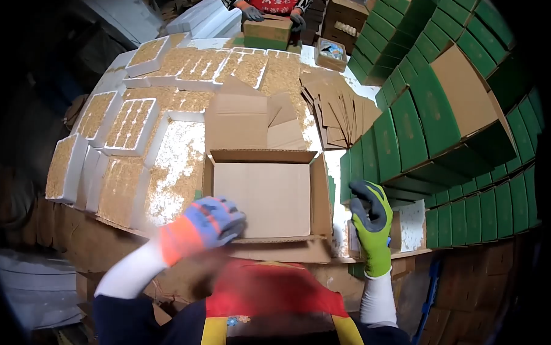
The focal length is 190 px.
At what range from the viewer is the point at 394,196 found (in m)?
0.509

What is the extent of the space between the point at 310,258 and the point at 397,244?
1.108 ft

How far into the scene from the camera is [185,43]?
883mm

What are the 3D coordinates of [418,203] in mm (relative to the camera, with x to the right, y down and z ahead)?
(709, 147, 713)

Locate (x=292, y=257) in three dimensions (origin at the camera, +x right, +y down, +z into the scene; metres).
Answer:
(0.052, 0.245, 0.500)

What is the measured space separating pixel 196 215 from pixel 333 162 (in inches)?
23.76

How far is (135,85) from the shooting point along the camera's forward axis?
0.667 meters

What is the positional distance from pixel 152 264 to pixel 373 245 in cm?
36.4

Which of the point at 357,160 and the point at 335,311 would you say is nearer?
the point at 335,311

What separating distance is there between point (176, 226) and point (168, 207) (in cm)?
41.8

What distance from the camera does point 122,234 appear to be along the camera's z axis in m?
1.240

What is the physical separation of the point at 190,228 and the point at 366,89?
1.090 metres

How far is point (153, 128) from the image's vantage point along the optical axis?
1.999 feet

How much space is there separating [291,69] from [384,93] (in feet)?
1.662

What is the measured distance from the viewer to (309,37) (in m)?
1.710

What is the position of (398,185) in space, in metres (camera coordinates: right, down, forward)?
(0.315, 0.031, 0.403)

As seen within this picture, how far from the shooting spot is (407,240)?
2.156ft

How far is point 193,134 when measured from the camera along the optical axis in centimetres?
70.7

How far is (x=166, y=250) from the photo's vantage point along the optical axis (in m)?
0.235
